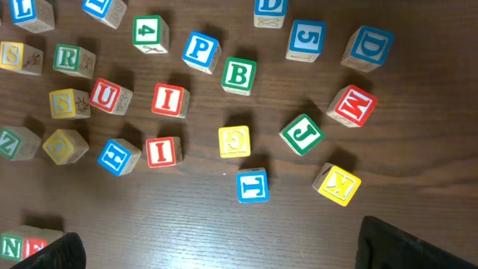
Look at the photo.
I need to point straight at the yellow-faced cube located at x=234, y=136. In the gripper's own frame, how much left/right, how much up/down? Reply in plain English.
To center the yellow-faced cube located at x=234, y=136 on the tool axis, the gripper moves 2.1 centimeters right and 3.0 centimeters down.
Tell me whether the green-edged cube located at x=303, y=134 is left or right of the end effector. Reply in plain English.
The lateral correction needed for the green-edged cube located at x=303, y=134 is to the right.
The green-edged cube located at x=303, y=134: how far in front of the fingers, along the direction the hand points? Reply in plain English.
The approach-axis offset between the TCP and the green-edged cube located at x=303, y=134 is 17.0 centimeters.
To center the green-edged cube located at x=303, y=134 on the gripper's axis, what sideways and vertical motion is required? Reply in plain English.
In the gripper's frame, pointing the fingers straight at the green-edged cube located at x=303, y=134 calls for a shift of 8.6 centimeters right and 2.4 centimeters down.
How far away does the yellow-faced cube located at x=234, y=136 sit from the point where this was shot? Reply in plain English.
The depth of the yellow-faced cube located at x=234, y=136 is 27.0 centimeters.
